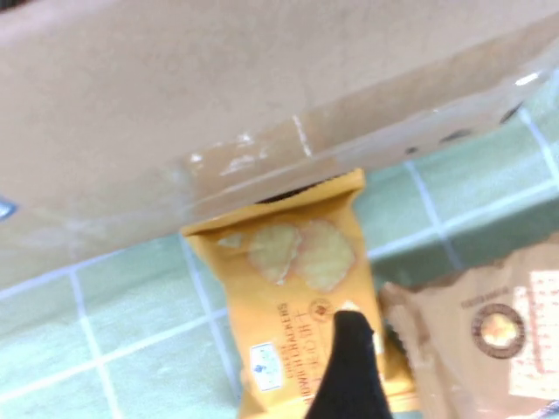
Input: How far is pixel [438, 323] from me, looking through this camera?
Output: 7.7 in
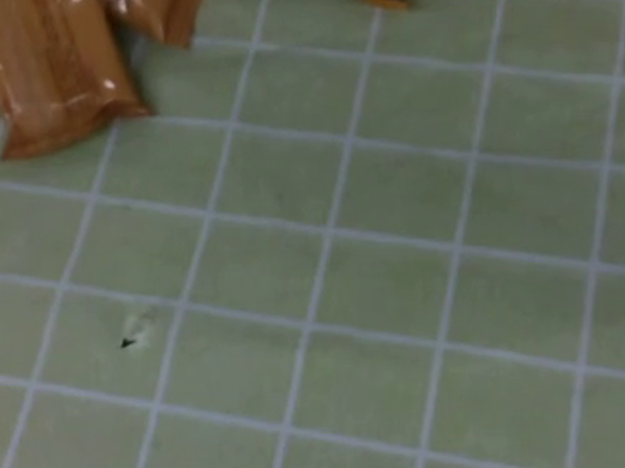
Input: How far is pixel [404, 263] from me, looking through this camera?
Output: 15.0 in
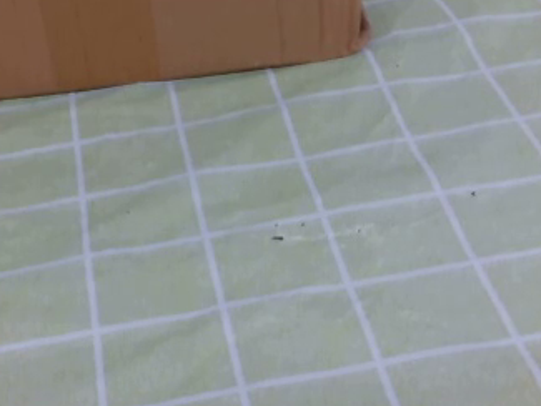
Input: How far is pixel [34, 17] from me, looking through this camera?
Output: 17.9 in
